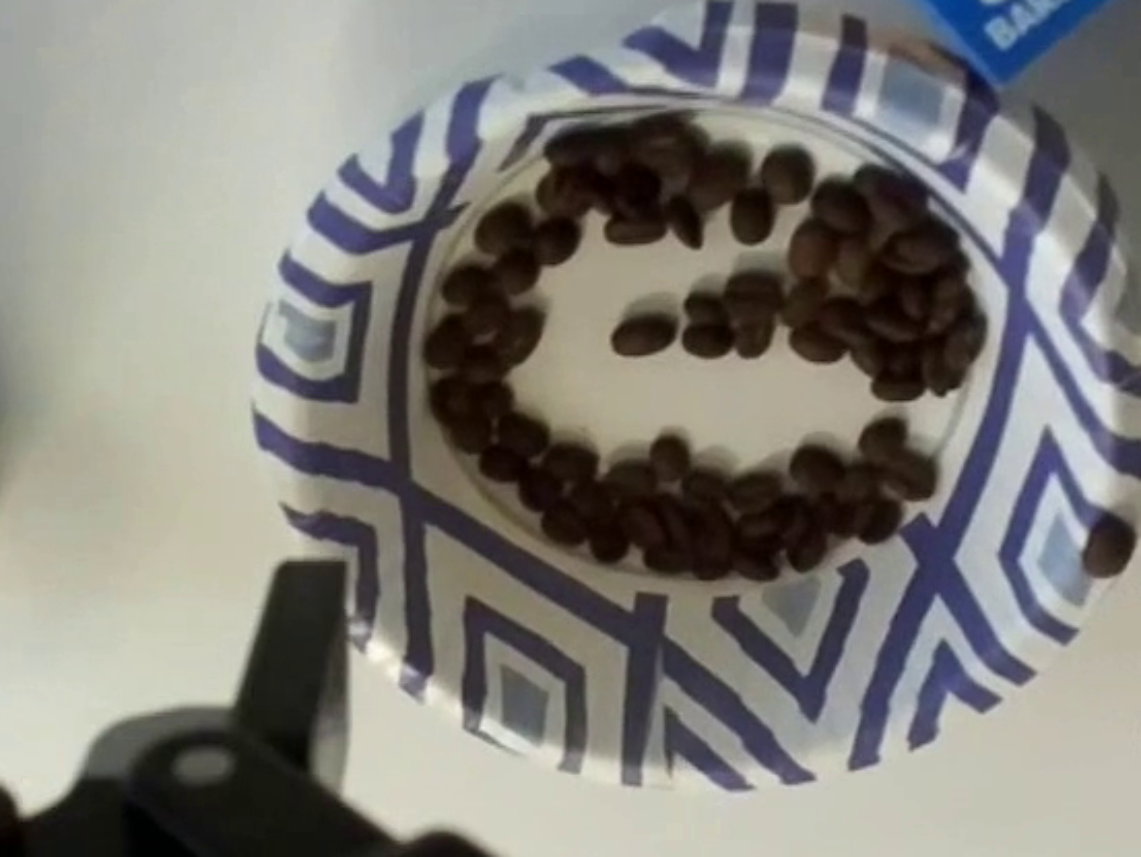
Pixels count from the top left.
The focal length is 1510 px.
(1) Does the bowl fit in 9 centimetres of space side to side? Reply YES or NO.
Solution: NO.
